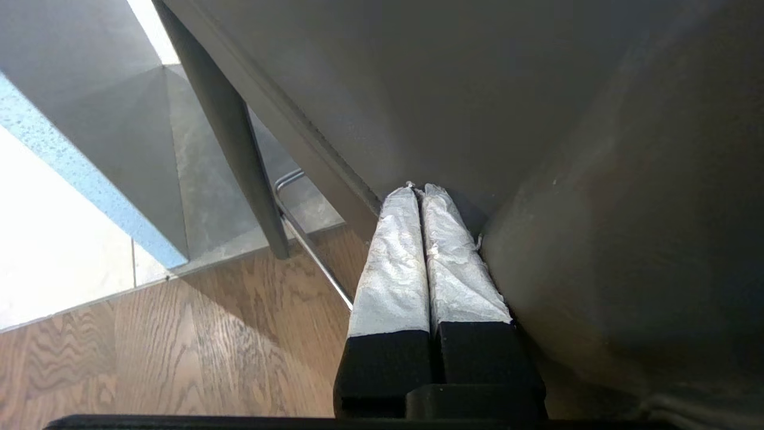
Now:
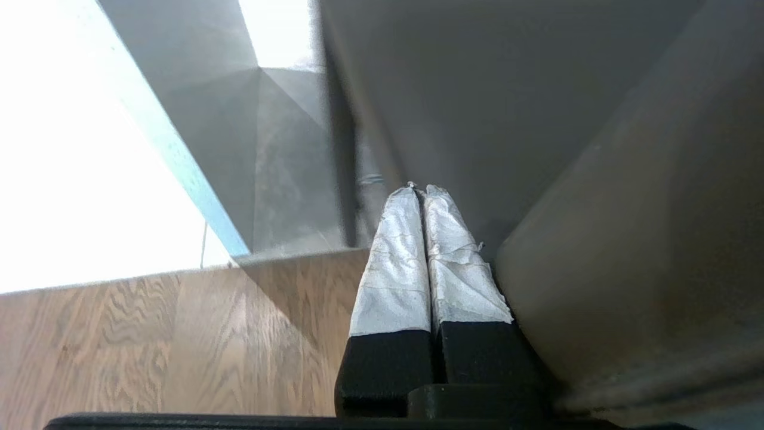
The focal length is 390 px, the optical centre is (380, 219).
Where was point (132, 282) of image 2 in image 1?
[57, 318]
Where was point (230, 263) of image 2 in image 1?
[167, 275]
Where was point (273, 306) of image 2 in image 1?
[223, 311]
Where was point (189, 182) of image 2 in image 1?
[96, 193]
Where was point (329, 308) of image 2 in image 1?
[283, 301]
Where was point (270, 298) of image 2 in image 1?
[218, 303]
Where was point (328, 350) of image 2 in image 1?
[289, 343]
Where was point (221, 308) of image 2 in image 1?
[166, 325]
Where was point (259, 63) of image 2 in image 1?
[162, 61]
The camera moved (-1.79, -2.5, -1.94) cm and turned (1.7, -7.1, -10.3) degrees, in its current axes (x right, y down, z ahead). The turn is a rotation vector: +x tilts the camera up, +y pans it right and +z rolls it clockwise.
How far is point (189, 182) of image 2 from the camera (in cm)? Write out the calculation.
In image 1: (96, 193)
Lens distortion: small
Without the rotation = (96, 193) rotated by (-1.7, 7.1, 10.3) degrees = (172, 164)
Parallax in y = 164 - 182 = -18 px
Pixels from centre = 164 - 219 = -55 px
Depth = (focal length * move down - pixels from centre * move ahead) / parallax = (390 * (-2.5) - (-55) * (-1.94)) / (-18) = (-975 - 106.7) / (-18) = -1081.7 / (-18) = 60.1 cm
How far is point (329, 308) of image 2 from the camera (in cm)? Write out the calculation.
In image 1: (283, 301)
Lens distortion: small
Without the rotation = (283, 301) rotated by (-1.7, 7.1, 10.3) degrees = (319, 297)
Parallax in y = 297 - 308 = -11 px
Pixels from centre = 297 - 219 = 78 px
Depth = (focal length * move down - pixels from centre * move ahead) / parallax = (390 * (-2.5) - 78 * (-1.94)) / (-11) = (-975 - (-151.32)) / (-11) = -823.68 / (-11) = 74.9 cm
